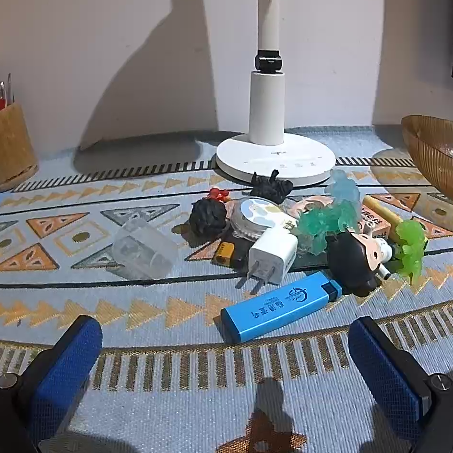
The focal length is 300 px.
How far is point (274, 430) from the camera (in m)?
0.12
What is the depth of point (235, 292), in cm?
20.5
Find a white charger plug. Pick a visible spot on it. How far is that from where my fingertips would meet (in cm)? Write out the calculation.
Where the fingertips would meet: at (222, 310), depth ≈ 13.1 cm
White charger plug: at (272, 256), depth ≈ 19.8 cm
Forward = object depth - fingertip depth = 19.8 - 13.1 = 6.7 cm
Right of the fingertips ≈ 3.4 cm
Down from the fingertips ≈ -1.9 cm
Distance = √(forward² + right² + down²) = √(6.7² + 3.4² + (-1.9)²) = 7.7 cm
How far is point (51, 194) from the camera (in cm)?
33.8
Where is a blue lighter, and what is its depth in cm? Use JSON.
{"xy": [281, 306], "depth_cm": 17.8}
